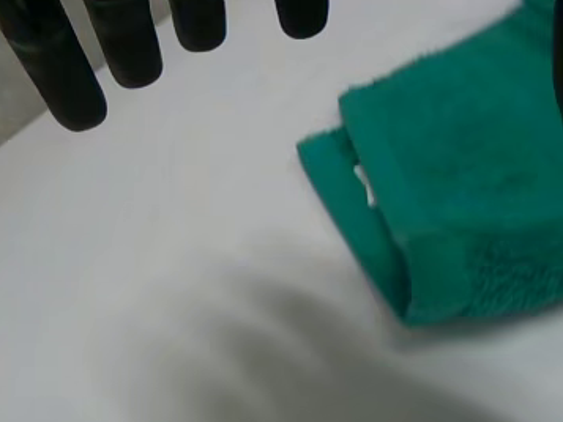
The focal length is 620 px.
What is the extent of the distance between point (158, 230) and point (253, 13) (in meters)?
0.30

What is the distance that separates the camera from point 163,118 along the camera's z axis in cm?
47.0

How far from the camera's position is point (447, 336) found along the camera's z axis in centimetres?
20.5

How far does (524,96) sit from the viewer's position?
0.26 metres

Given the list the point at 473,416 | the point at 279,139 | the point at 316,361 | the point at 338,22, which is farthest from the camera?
the point at 338,22

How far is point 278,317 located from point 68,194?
0.25 metres

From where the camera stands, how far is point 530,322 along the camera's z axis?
0.20 metres

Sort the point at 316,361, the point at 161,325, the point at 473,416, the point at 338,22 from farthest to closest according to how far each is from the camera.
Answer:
the point at 338,22 > the point at 161,325 > the point at 316,361 > the point at 473,416

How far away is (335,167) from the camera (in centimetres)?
29.2

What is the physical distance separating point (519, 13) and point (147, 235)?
9.07 inches

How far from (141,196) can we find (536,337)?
0.852 feet

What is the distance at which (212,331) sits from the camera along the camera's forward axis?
25.8 centimetres

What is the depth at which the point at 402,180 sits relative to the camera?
254 millimetres

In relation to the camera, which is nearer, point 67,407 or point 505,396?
point 505,396

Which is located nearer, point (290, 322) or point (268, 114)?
point (290, 322)

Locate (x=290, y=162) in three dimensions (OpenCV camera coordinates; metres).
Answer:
(0.005, -0.025, 0.329)

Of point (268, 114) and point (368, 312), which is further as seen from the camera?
point (268, 114)

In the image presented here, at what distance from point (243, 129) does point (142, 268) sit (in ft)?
0.38

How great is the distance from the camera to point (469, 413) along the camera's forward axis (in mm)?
181

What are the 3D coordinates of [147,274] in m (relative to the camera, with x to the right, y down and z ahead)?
(-0.067, 0.032, 0.313)

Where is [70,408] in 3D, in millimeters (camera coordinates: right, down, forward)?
(-89, 84, 261)

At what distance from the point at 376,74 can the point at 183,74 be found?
217mm

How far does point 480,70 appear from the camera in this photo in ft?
0.96
